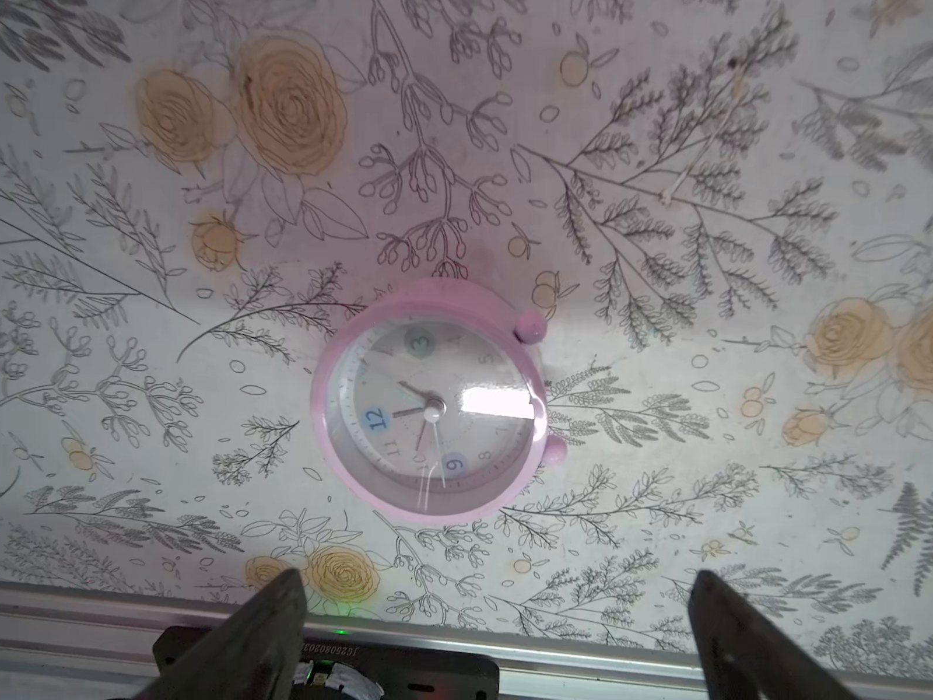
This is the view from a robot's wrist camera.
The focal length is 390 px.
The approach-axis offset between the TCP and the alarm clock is 5.9 cm.
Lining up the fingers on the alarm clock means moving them 2.6 cm to the left and 0.7 cm up.
